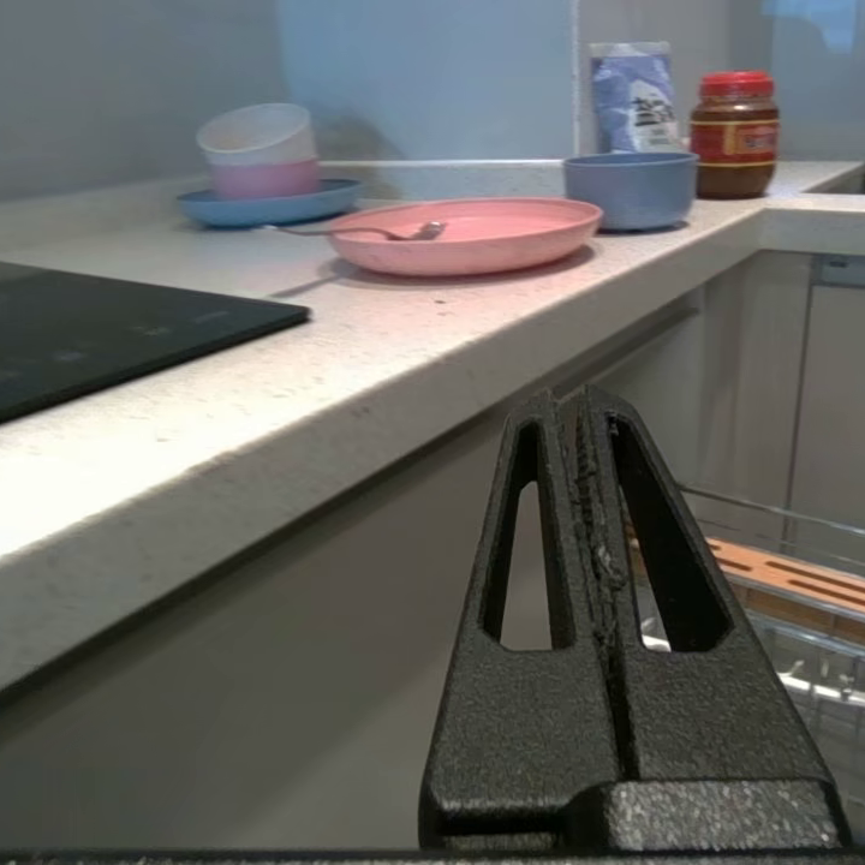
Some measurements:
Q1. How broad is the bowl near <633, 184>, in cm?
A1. I'd estimate 5.8 cm.

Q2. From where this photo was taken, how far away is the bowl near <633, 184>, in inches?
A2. Somewhere near 24.3 in.

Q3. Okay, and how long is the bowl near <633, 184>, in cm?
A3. Maybe 10.8 cm.

